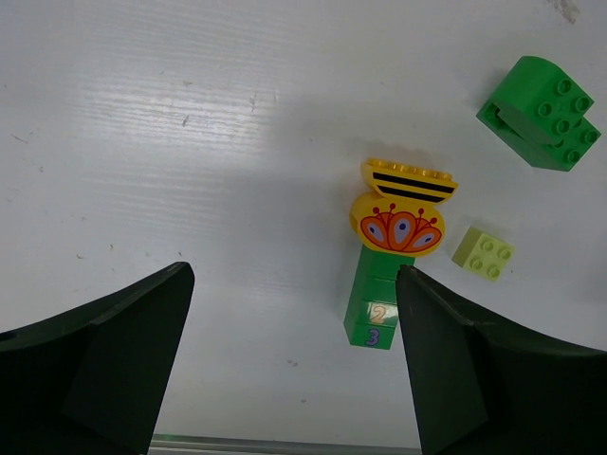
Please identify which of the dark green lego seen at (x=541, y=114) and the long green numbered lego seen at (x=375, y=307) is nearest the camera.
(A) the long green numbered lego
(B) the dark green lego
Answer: (B) the dark green lego
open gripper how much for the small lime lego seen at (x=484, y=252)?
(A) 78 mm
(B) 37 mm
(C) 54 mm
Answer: (B) 37 mm
